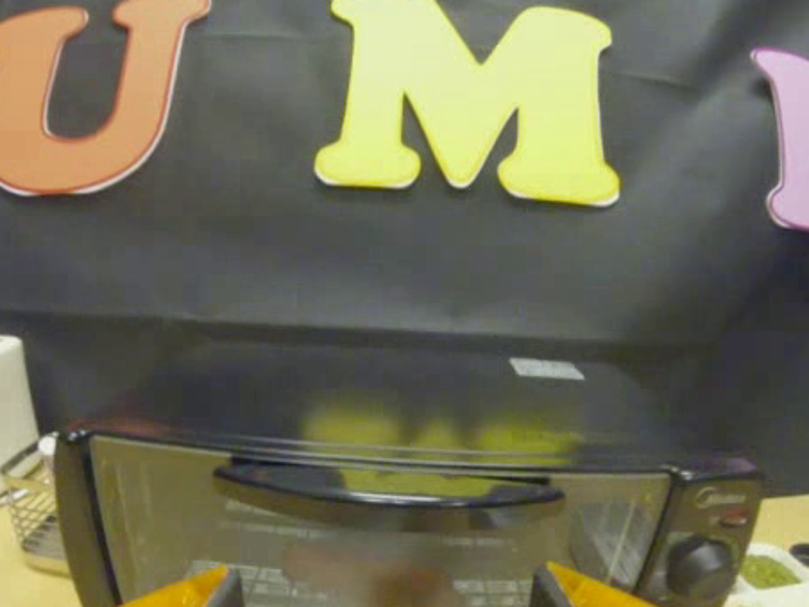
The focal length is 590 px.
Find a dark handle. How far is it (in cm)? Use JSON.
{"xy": [299, 491], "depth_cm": 21.9}
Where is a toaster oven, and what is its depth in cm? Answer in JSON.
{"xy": [378, 473], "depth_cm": 23.4}
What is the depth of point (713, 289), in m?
0.638
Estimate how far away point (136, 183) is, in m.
0.592
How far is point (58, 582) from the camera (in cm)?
38.0
